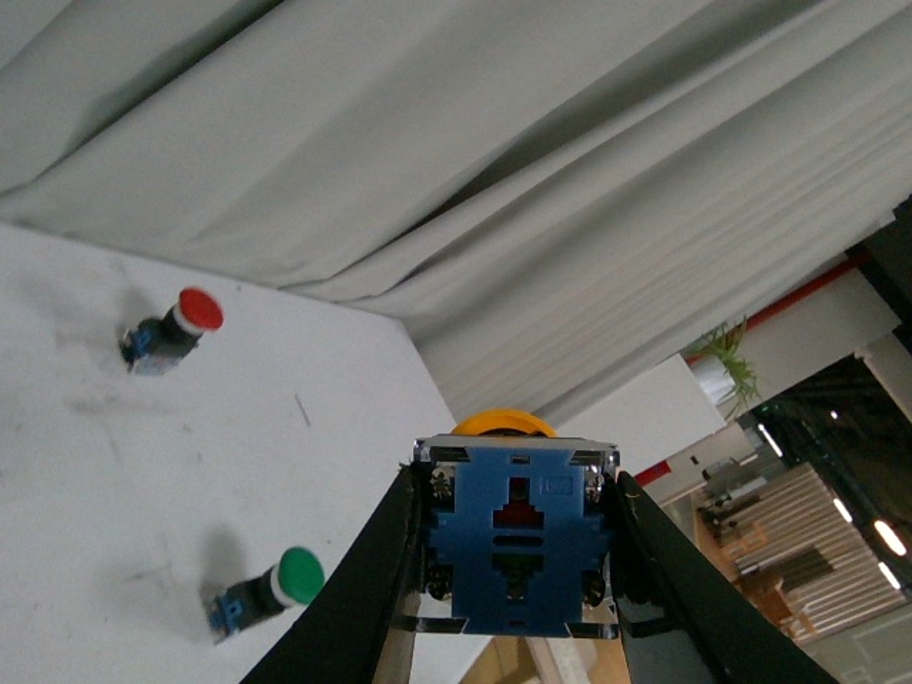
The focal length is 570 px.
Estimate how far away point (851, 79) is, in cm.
74.8
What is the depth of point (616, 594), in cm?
8.9
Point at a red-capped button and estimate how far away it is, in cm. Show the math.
Location: (201, 309)
Opposite edges: (180, 309), (220, 309)
Size in pixels = 220 - 180 = 40 px
True size ~ 3.0 cm
Depth = focal length * true size / size in pixels = 570 * 3.0 / 40 = 42.8 cm
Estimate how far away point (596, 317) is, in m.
1.22
